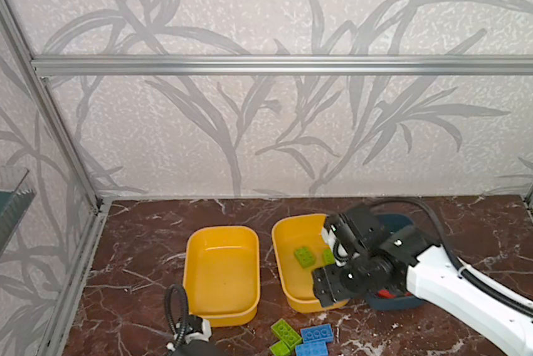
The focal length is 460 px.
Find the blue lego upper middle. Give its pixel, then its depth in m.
(310, 349), 0.939 m
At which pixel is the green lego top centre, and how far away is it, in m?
(288, 337), 0.953 m
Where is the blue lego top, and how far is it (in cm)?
(313, 334), 95.5 cm
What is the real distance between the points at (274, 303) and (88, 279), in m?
0.440
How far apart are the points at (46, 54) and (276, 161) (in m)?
0.552
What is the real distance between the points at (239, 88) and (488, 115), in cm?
58.5
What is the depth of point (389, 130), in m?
1.119
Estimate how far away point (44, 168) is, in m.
1.056
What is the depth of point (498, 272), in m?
1.086
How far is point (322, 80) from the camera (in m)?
1.019
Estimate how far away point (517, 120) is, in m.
1.096
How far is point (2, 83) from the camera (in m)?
0.901
